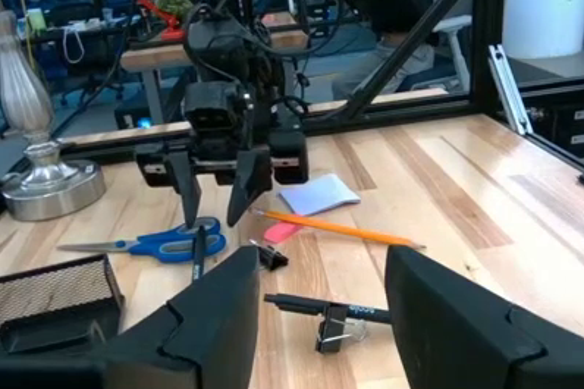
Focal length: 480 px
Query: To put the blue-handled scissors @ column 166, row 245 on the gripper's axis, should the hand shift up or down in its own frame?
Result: Down.
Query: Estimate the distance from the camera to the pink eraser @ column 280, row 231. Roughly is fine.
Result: 20 inches.
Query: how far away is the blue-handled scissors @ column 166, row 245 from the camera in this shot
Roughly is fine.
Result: 19 inches.
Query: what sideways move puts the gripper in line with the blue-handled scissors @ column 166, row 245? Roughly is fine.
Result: 5 inches left.
